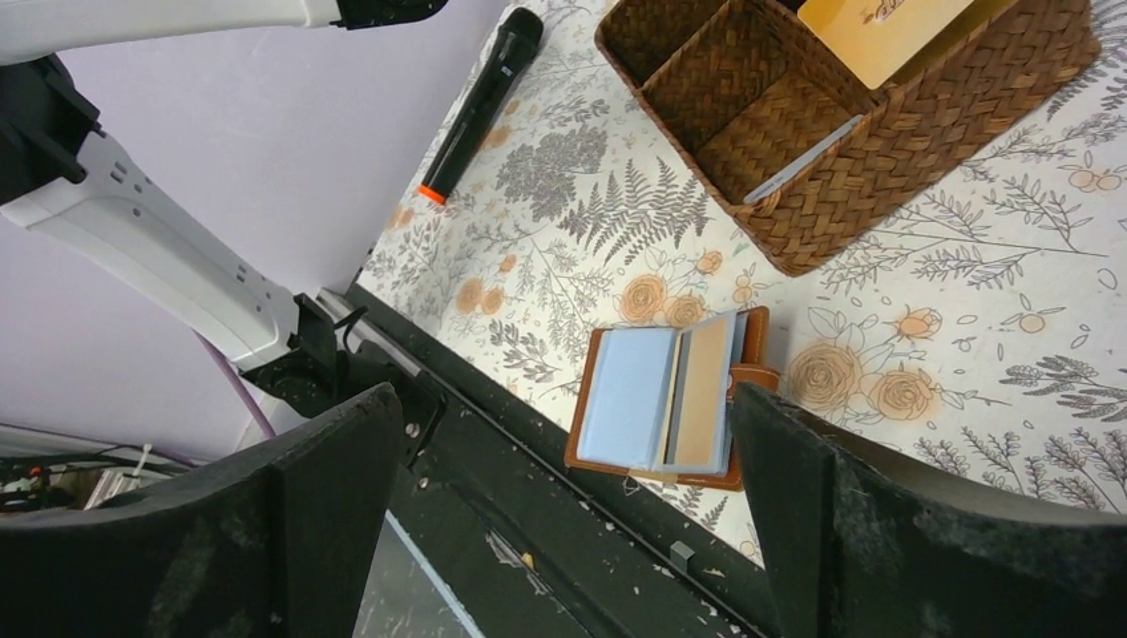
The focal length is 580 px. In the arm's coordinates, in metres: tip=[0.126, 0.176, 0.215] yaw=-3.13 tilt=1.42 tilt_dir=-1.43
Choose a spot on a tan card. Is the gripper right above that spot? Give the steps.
Tan card: pixel (702, 392)
Spot straight below the gripper: (837, 510)
Gap right in the image ~ -0.053 m
Gap up in the image ~ 0.070 m
Image right, in the arm's axes = (cos(yaw), sin(yaw)) = (cos(-3.13), sin(-3.13)) = (-1.000, -0.012)
Image up, in the arm's axes = (-sin(yaw), cos(yaw)) = (0.012, -1.000)
Move = gap right * image right + gap up * image up = -0.053 * (-1.000, -0.012) + 0.070 * (0.012, -1.000) = (0.054, -0.069) m
Goal = tip + move = (0.126, 0.176) + (0.054, -0.069) = (0.180, 0.107) m
Length of the move = sqrt(0.054**2 + (-0.069)**2) = 0.088 m
Lined up (within 0.02 m)? 0.088 >= 0.02, so no
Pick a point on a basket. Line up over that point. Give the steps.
Basket: pixel (849, 134)
Spot straight below the gripper: (837, 510)
Gap right in the image ~ 0.066 m
Gap up in the image ~ 0.157 m
Image right, in the arm's axes = (cos(yaw), sin(yaw)) = (cos(-3.13), sin(-3.13)) = (-1.000, -0.012)
Image up, in the arm's axes = (-sin(yaw), cos(yaw)) = (0.012, -1.000)
Move = gap right * image right + gap up * image up = 0.066 * (-1.000, -0.012) + 0.157 * (0.012, -1.000) = (-0.064, -0.158) m
Goal = tip + move = (0.126, 0.176) + (-0.064, -0.158) = (0.062, 0.018) m
Length of the move = sqrt((-0.064)**2 + (-0.158)**2) = 0.170 m
Lined up to begin with (within 0.02 m)? 0.170 >= 0.02, so no
